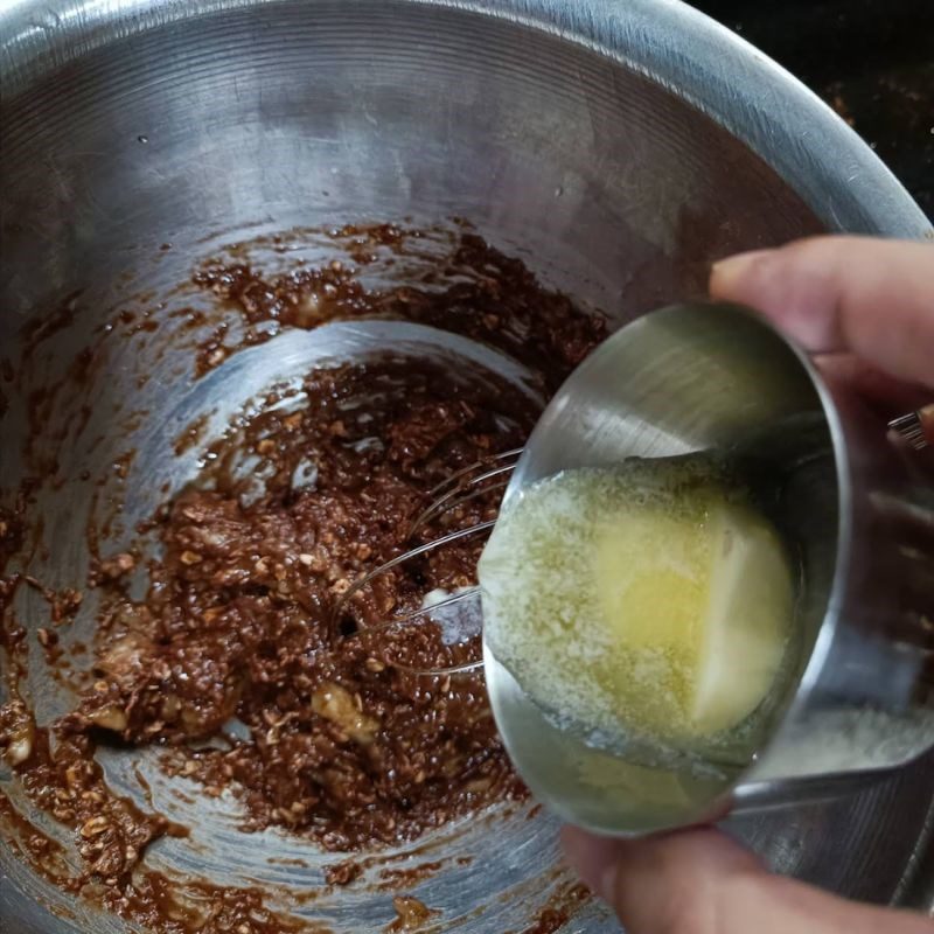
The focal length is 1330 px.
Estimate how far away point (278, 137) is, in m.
0.270
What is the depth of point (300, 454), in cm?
31.4
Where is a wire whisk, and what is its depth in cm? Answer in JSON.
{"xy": [436, 601], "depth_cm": 28.5}
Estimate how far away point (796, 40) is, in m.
0.328
